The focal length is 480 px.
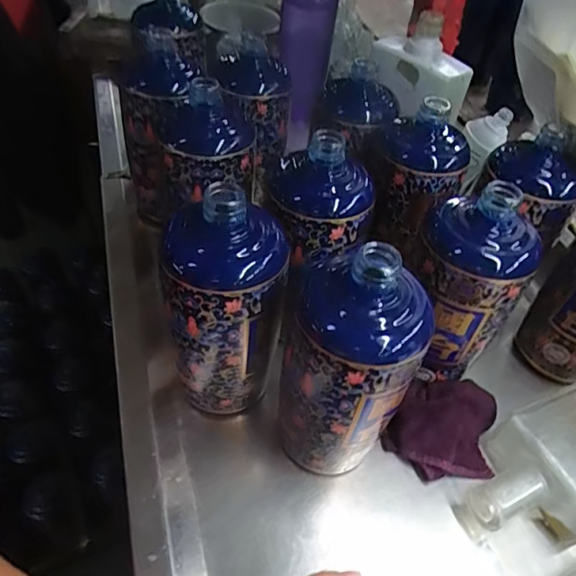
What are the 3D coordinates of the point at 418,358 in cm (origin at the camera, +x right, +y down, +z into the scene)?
(7.2, 3.9, 26.7)

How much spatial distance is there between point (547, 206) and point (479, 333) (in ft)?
0.40

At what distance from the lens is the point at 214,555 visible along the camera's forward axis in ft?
1.06

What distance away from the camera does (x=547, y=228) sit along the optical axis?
39.5cm

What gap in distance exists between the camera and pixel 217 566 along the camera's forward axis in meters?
0.32

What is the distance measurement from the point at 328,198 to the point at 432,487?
23.1 cm

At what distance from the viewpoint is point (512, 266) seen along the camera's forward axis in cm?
32.6

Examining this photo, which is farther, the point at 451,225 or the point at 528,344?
the point at 528,344

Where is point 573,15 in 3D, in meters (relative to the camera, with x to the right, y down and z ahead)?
(0.202, -0.193, 0.344)

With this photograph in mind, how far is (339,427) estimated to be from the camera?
0.986ft

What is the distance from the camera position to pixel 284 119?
49.6cm

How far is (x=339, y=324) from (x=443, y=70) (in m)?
0.35

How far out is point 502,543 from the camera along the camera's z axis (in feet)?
1.15

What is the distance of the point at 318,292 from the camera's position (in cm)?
28.6

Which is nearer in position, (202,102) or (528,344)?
(202,102)

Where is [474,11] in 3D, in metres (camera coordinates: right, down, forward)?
(0.277, -0.411, 0.721)

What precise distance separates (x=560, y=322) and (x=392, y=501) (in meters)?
0.21

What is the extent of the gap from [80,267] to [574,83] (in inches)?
38.31

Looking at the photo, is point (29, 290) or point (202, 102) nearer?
point (202, 102)

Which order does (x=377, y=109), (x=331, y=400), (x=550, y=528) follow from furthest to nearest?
(x=377, y=109)
(x=550, y=528)
(x=331, y=400)

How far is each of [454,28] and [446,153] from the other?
0.767 ft

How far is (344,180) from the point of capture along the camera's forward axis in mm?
349

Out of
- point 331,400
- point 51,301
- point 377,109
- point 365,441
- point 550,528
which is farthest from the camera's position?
point 51,301
